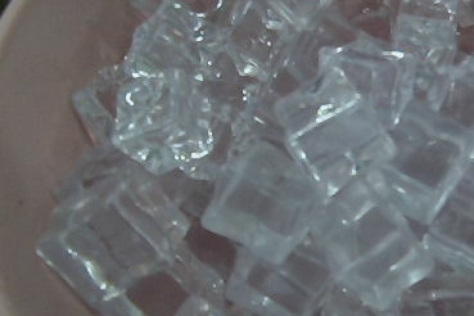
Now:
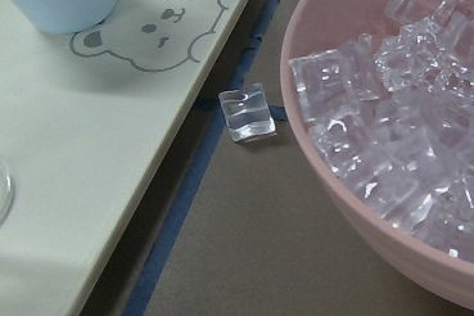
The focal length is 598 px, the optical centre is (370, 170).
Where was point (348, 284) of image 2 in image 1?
out of view
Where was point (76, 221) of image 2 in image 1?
out of view
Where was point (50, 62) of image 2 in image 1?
out of view
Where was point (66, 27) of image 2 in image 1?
out of view
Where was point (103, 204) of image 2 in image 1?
out of view
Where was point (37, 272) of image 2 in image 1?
out of view
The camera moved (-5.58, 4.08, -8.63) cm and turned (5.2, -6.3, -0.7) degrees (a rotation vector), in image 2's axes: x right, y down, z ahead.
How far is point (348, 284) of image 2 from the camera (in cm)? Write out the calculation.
In image 1: out of view, so can't triangulate
Estimated depth: about 27.2 cm
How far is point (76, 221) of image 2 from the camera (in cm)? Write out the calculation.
In image 1: out of view, so can't triangulate
Estimated depth: about 29.7 cm
